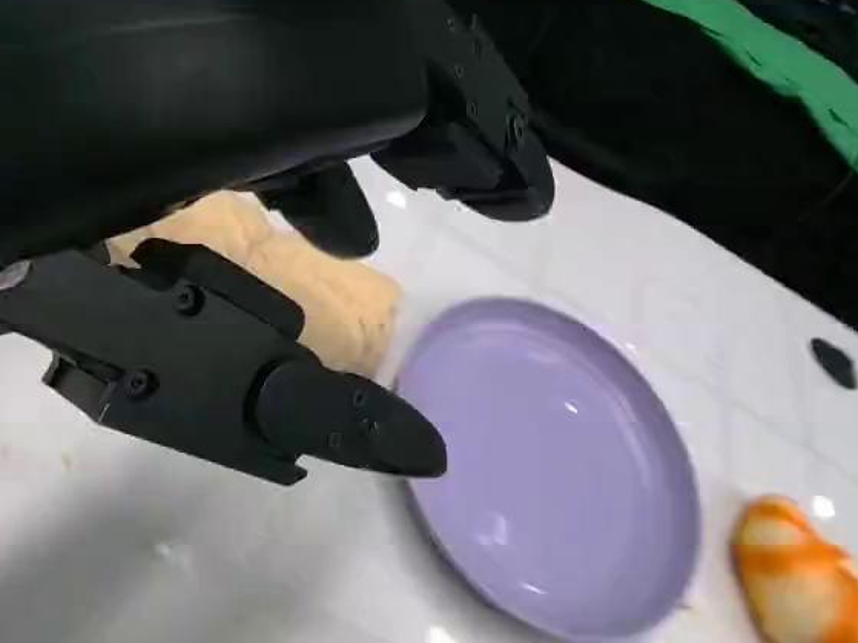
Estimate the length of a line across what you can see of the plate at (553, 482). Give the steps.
True span ≈ 19.7 cm
Edges: (422, 333), (672, 608)
Apparent span = √((672 - 422)² + (608 - 333)²) = 372 px
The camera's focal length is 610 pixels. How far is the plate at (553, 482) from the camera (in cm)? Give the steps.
Depth = focal length × true span / apparent span = 610 × 19.7 / 372 = 32.3 cm
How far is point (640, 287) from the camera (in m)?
0.524
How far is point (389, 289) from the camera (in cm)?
32.7
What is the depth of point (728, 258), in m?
0.632
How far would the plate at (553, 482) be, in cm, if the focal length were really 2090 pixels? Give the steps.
Depth = focal length × true span / apparent span = 2090 × 19.7 / 372 = 110.7 cm
